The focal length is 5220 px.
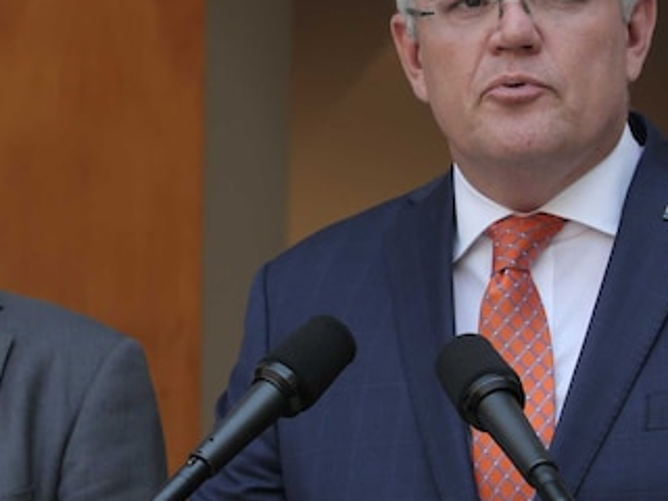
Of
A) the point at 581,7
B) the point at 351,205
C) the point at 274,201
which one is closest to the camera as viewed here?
the point at 581,7

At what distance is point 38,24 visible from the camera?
1013 centimetres

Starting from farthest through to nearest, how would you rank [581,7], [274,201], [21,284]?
[274,201] → [21,284] → [581,7]

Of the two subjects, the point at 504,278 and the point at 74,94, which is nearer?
the point at 504,278

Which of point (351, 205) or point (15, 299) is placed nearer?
point (15, 299)

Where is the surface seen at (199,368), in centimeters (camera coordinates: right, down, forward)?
(-28, 25, 1086)

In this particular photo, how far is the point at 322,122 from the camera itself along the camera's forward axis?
18.3 metres

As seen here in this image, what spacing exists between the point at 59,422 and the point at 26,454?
0.08 metres

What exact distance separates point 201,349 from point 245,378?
604cm

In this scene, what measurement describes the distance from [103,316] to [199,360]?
1.84ft

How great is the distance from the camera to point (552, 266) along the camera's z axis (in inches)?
220

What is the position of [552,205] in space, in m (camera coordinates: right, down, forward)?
(0.23, -0.05, 5.63)

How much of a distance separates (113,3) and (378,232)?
4654 millimetres

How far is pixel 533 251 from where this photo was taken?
18.4ft

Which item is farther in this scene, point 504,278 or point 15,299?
point 15,299

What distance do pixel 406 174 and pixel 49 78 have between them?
817 cm

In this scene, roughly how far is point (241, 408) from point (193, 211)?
6.29 meters

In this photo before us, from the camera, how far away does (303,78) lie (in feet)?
58.3

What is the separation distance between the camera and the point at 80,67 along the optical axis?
1032 centimetres

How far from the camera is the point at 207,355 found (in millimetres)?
12225

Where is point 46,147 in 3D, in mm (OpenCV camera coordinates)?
(-554, -200, 10086)

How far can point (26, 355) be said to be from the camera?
6585 mm

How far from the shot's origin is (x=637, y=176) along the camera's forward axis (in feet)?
18.4
